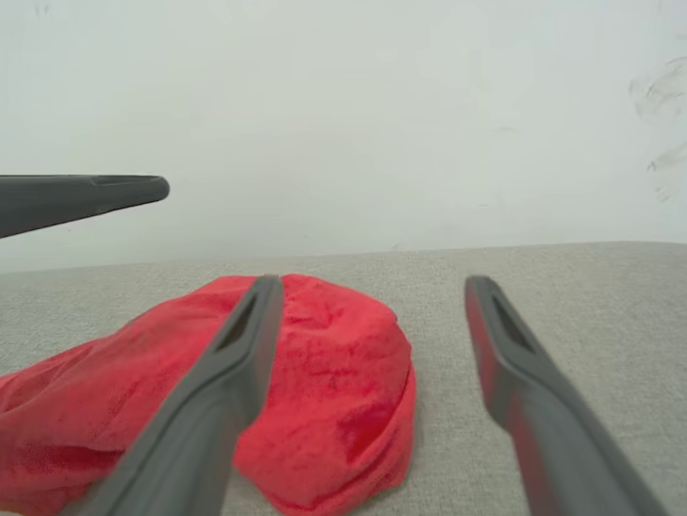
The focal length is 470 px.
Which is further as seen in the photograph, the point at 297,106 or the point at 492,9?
the point at 297,106

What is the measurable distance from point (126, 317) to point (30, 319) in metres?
0.087

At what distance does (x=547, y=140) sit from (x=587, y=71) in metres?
0.088

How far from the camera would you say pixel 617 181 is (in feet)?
1.873

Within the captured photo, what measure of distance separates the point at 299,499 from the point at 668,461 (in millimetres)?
177

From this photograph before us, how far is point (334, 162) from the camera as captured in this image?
1.940 ft

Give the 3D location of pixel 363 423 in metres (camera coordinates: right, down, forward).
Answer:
(0.009, 0.073, 0.201)

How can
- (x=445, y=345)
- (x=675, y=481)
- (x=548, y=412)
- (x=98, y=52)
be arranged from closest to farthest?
1. (x=548, y=412)
2. (x=675, y=481)
3. (x=445, y=345)
4. (x=98, y=52)

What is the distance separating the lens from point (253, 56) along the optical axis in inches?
21.42

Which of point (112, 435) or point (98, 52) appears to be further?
point (98, 52)

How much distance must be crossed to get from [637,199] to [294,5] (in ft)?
1.615

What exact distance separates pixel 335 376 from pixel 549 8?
1.627 ft

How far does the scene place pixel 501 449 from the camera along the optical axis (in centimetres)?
22.2

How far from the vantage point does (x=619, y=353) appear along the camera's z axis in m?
0.278

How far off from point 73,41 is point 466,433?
2.008ft

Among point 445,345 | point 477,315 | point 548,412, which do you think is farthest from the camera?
point 445,345

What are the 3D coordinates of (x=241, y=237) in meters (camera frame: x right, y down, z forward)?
(-0.142, -0.029, 0.649)

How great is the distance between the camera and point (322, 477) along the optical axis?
0.619ft

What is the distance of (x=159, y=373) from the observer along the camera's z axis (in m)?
0.210

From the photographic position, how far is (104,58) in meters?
0.560

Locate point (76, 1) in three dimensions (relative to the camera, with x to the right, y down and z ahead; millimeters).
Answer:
(-308, -296, 535)

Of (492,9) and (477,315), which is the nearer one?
(477,315)

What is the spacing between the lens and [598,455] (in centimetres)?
6.1
